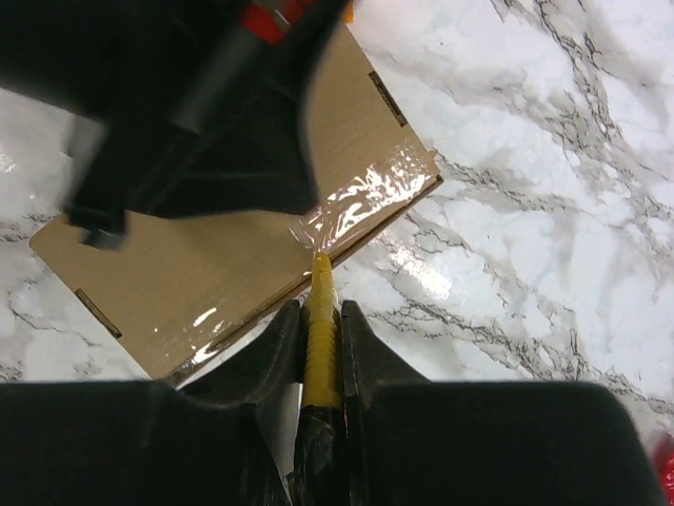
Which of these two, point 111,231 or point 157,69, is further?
point 111,231

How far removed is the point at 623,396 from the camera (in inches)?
12.33

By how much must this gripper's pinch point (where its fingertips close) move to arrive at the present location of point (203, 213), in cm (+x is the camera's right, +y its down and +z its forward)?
(-4.3, -3.5, 0.1)

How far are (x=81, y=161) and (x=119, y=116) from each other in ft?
0.06

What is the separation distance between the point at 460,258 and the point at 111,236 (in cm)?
21.9

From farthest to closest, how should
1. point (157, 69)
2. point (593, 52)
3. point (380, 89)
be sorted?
point (593, 52), point (380, 89), point (157, 69)

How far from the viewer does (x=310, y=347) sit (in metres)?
0.11

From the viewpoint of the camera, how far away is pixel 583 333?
0.30 m

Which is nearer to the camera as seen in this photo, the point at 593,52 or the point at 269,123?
the point at 269,123

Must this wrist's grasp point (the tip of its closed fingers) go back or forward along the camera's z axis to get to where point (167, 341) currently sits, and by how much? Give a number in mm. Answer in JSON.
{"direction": "forward", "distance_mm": 55}

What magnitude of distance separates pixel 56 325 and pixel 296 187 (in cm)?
18.5

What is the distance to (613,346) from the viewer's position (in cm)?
30.4

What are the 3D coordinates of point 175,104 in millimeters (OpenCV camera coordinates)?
(-35, -32, 87)

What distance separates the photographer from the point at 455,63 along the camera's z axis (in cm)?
25.5

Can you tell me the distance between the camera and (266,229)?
0.20 metres

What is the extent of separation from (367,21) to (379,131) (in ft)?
0.29

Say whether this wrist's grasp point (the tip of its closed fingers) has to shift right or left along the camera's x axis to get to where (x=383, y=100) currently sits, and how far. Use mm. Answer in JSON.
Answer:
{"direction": "right", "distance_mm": 27}

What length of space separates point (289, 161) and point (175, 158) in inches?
1.89

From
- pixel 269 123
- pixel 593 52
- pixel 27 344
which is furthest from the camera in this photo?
pixel 593 52

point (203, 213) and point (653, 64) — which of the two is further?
point (653, 64)

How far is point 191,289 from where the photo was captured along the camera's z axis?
0.20 meters

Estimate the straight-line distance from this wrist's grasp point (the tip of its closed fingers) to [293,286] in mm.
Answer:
62

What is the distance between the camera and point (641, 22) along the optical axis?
26.8cm

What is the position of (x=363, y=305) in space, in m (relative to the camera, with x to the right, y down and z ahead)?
(0.016, 0.033, 0.272)

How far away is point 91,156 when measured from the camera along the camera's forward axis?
9.2 centimetres

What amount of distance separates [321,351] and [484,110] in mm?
217

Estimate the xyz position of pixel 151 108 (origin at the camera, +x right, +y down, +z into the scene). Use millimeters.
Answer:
(-40, -31, 86)
